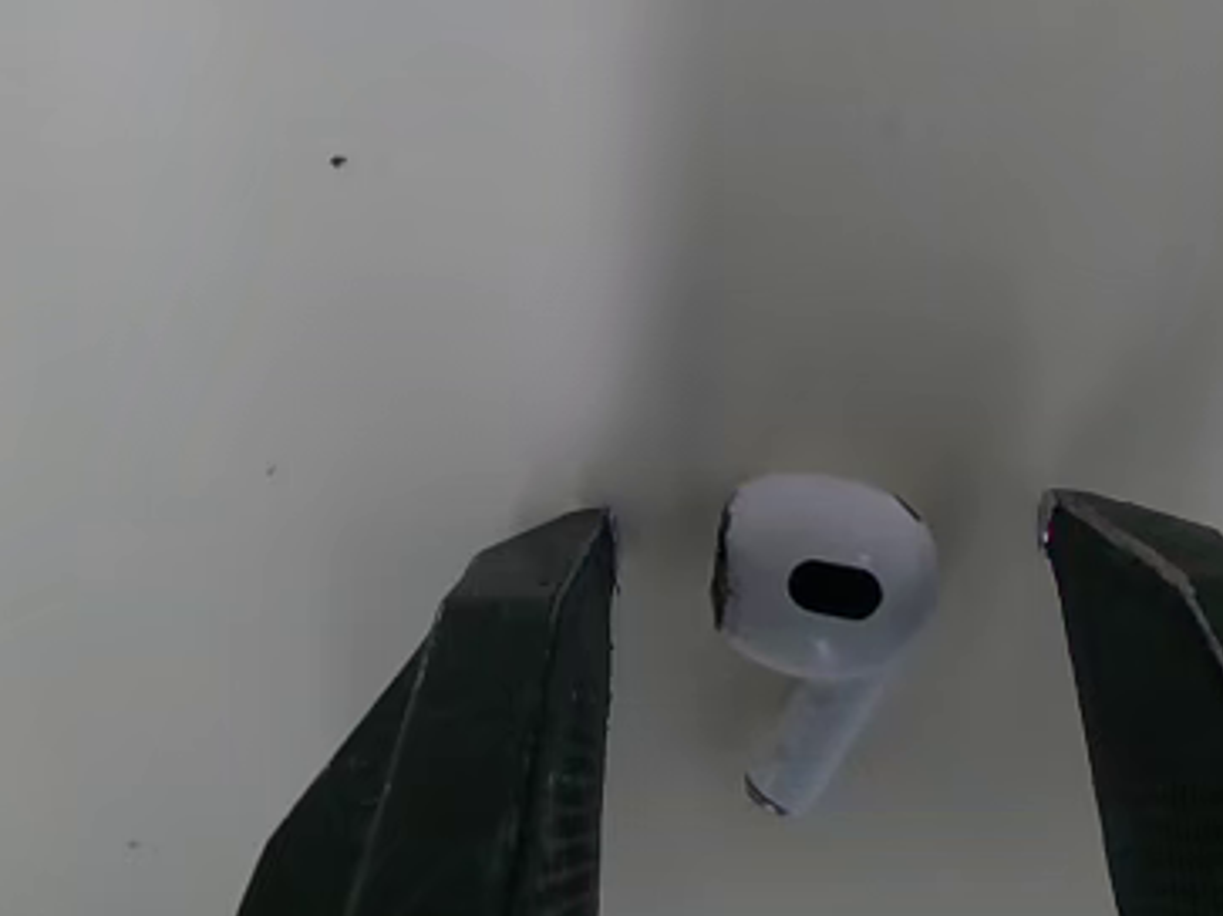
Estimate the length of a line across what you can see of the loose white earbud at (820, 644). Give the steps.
True size: about 1.3 cm
Edge pixels: (732, 644), (907, 644)
Apparent size = 907 - 732 = 175 px
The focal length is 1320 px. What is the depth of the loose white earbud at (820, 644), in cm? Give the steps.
Depth = focal length * true size / apparent size = 1320 * 1.3 / 175 = 9.8 cm
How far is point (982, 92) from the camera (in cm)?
9.2
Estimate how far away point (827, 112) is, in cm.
9.3
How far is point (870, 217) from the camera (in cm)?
9.6
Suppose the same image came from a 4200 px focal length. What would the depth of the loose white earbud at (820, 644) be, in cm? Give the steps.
Depth = focal length * true size / apparent size = 4200 * 1.3 / 175 = 31.2 cm
